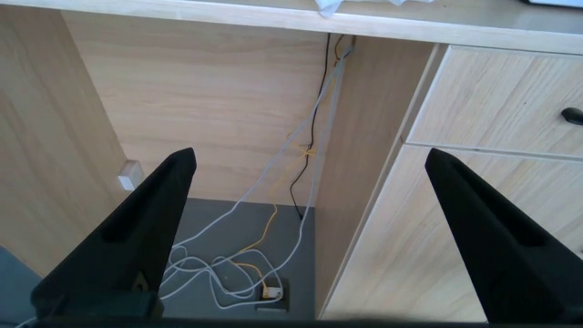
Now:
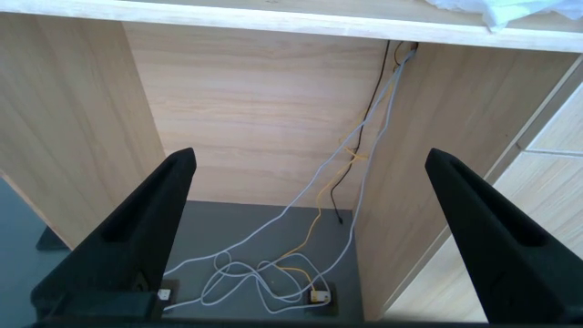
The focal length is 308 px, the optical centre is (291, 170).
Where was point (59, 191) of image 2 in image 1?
out of view
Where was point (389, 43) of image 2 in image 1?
[329, 37]
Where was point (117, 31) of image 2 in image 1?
[56, 20]
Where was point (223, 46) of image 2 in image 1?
[165, 39]
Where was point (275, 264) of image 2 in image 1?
[230, 260]
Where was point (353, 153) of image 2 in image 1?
[306, 149]
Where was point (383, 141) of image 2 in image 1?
[332, 137]
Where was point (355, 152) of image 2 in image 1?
[309, 148]
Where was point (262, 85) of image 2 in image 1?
[209, 78]
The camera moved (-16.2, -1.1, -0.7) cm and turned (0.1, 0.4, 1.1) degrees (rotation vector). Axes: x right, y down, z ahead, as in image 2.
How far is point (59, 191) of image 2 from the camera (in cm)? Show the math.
Same point in image 1: out of view, so can't triangulate
Depth by eye ≈ 61.1 cm
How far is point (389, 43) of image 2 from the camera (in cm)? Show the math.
Same point in image 1: (329, 37)
Lens distortion: small
Corrected for the turn = (329, 37) rotated by (-0.1, -0.4, -1.1) degrees = (324, 37)
Disparity in x = 324 − 389 = -65 px
Pixels from centre = 324 − 291 = 33 px
Depth = (focal length × move right − pixels from centre × move ahead) ÷ disparity = (308 × (-16.2) − 33 × (-0.7)) ÷ (-65) = (-4989.6 − (-23.1)) ÷ (-65) = -4966.5 ÷ (-65) = 76.4 cm
